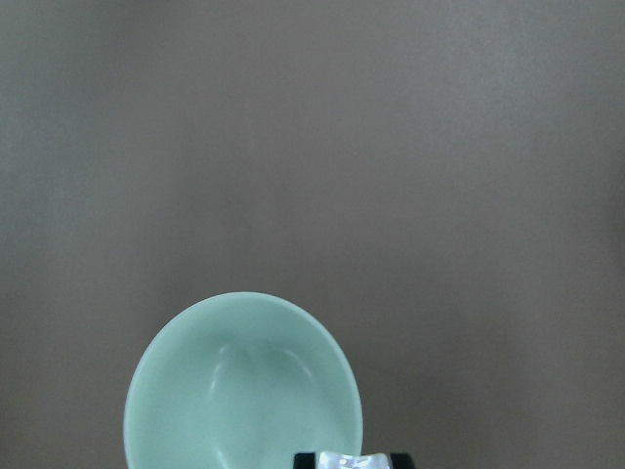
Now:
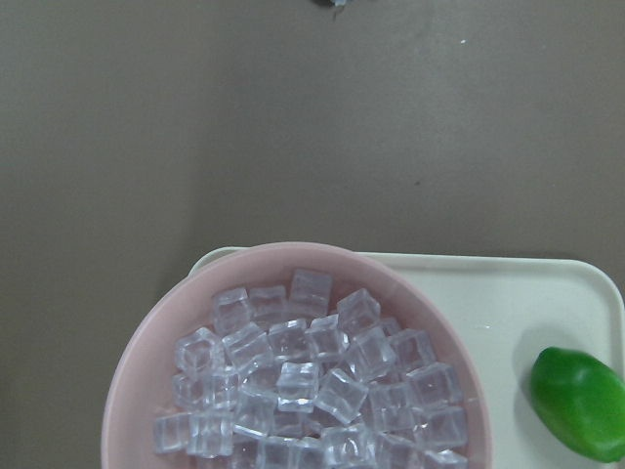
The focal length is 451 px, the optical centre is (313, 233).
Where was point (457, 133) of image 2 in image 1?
out of view
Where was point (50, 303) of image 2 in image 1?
[466, 270]
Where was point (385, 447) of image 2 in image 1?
out of view
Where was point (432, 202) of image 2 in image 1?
out of view
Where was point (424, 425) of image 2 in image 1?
out of view
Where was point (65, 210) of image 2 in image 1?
[445, 162]
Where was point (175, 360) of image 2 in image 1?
out of view
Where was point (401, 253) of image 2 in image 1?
out of view
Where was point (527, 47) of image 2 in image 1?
out of view
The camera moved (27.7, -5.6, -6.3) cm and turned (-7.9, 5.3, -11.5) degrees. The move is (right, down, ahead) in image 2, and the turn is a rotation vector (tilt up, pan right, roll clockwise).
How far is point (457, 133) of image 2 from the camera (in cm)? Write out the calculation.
In image 1: out of view, so can't triangulate
Depth: about 35.1 cm
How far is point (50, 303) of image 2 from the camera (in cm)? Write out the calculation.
In image 1: (466, 270)
Lens distortion: small
Corrected for the turn = (466, 270) rotated by (7.9, -5.3, 11.5) degrees = (416, 233)
Shift in x = 416 - 50 = 366 px
Pixels from centre = 416 - 313 = 103 px
Depth = (focal length * move right - pixels from centre * move ahead) / shift = (451 * 27.7 - 103 * (-6.3)) / 366 = (12492.7 - (-648.9)) / 366 = 13141.6 / 366 = 35.9 cm
